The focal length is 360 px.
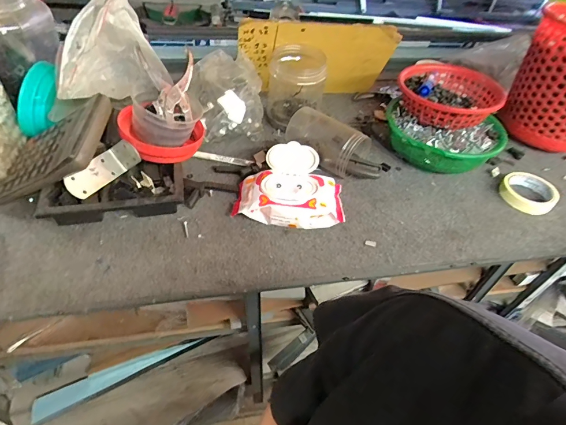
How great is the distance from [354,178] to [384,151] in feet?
0.40

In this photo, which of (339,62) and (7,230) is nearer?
(7,230)

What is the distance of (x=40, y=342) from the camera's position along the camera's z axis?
643 mm

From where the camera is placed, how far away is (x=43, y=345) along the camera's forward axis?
64.7 centimetres

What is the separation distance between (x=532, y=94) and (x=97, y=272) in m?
0.86

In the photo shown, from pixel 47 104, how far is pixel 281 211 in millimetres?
459

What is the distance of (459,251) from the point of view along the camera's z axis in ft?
1.88

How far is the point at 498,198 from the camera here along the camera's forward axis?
0.67 metres

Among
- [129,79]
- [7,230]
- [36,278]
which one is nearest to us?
[36,278]

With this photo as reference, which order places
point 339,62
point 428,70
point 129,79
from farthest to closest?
1. point 339,62
2. point 428,70
3. point 129,79

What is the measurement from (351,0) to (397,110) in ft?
5.53

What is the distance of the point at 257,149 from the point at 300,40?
0.24m

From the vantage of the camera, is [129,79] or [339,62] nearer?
[129,79]

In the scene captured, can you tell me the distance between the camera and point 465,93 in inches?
28.86

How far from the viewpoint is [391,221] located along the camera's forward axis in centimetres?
61.3

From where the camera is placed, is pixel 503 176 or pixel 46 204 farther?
pixel 503 176

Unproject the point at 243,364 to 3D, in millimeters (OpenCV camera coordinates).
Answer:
(-98, 376, 878)

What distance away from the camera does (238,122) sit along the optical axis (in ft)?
2.27

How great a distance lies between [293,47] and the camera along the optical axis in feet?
2.41

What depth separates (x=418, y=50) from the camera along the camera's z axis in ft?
3.60

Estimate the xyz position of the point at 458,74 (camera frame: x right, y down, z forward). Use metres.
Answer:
(0.360, -0.284, 0.731)

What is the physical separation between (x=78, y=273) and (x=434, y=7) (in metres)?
2.54

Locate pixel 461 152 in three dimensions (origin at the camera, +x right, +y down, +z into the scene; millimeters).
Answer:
(321, -107, 638)
